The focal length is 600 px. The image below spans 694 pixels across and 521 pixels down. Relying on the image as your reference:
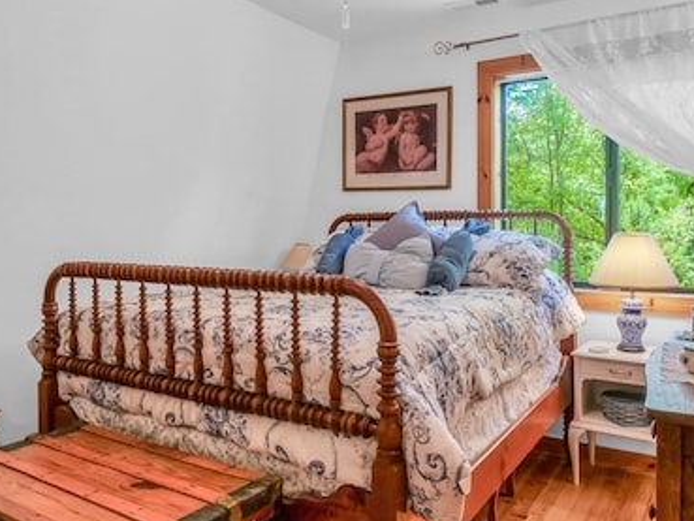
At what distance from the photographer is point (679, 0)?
310 cm

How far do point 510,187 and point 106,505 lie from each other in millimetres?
3025

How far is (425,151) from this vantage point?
3.99 metres

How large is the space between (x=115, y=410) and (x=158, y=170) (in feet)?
5.13

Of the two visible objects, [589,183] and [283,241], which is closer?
[589,183]

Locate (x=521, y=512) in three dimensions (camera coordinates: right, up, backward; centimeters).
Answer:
(80, -114, -276)

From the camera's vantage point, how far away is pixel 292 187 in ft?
14.1

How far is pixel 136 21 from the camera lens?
305 centimetres

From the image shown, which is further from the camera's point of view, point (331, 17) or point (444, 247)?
point (331, 17)

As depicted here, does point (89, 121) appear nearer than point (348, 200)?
Yes

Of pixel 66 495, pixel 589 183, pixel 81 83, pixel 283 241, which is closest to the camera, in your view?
pixel 66 495

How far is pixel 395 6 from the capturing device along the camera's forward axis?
11.9ft

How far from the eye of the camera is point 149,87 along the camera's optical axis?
317 cm

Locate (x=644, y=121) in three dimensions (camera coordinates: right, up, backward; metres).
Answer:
(1.58, 0.74, -3.13)

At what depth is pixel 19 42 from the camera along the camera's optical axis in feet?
8.58

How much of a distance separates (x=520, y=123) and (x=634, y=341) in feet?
5.09

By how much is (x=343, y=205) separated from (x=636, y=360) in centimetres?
226

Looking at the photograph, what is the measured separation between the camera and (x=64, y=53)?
9.13 feet

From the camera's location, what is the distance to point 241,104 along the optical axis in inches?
147

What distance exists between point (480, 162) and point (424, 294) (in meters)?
1.38

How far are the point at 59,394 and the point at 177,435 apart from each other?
2.16 feet

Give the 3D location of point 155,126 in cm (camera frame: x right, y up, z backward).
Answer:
(-105, 73, -324)

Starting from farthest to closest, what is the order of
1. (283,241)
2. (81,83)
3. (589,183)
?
1. (283,241)
2. (589,183)
3. (81,83)
